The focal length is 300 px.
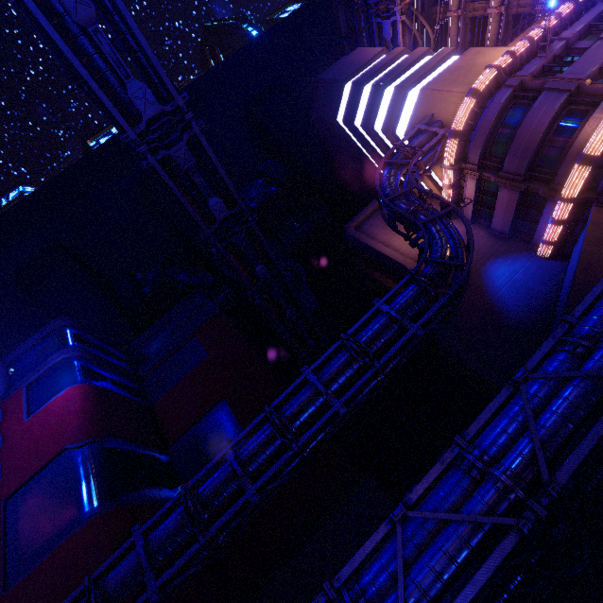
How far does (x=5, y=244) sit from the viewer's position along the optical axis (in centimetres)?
4808

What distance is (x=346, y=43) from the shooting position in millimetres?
37540

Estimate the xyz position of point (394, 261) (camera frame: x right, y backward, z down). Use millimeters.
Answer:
(7690, -25070, -3326)

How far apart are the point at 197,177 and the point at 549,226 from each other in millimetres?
21365

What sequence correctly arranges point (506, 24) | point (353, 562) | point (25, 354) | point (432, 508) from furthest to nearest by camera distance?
point (506, 24) > point (25, 354) > point (432, 508) > point (353, 562)

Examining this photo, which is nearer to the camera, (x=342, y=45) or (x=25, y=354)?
(x=25, y=354)

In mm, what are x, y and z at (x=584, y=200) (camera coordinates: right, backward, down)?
(16099, -17235, -5729)

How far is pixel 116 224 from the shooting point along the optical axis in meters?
54.9

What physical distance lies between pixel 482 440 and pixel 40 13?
17.7 meters

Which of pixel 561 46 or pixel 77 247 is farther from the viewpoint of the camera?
pixel 77 247

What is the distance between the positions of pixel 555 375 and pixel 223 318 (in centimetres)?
2845

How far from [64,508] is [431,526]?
20.5m

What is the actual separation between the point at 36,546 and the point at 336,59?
82791 mm

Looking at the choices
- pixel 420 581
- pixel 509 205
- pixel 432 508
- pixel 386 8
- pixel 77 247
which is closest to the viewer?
pixel 420 581

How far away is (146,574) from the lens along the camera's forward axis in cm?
1203

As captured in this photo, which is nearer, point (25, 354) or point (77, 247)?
point (25, 354)

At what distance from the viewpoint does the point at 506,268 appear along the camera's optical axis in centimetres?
2187

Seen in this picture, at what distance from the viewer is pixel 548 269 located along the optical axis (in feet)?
68.3

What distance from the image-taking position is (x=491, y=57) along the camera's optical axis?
22562mm

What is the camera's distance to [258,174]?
65.6 m

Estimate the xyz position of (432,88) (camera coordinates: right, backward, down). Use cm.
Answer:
(986, -2284, -1608)

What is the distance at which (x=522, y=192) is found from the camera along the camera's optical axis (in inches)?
789

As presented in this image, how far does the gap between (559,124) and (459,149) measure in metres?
5.39
